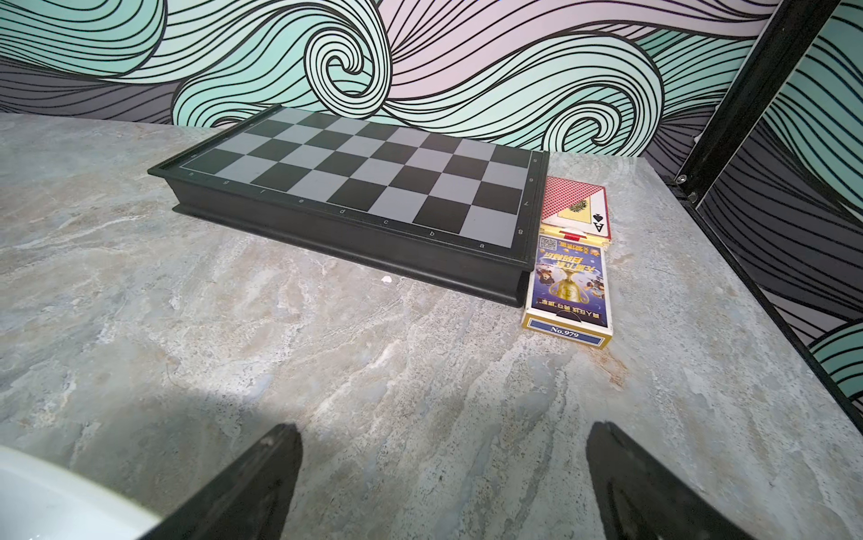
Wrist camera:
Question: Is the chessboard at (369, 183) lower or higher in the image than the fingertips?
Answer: Higher.

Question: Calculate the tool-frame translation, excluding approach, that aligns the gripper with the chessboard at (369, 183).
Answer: Left: 7 cm, then up: 3 cm.

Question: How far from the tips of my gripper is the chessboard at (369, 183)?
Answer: 23 cm.

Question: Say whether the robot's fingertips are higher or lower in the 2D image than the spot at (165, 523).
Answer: Higher.

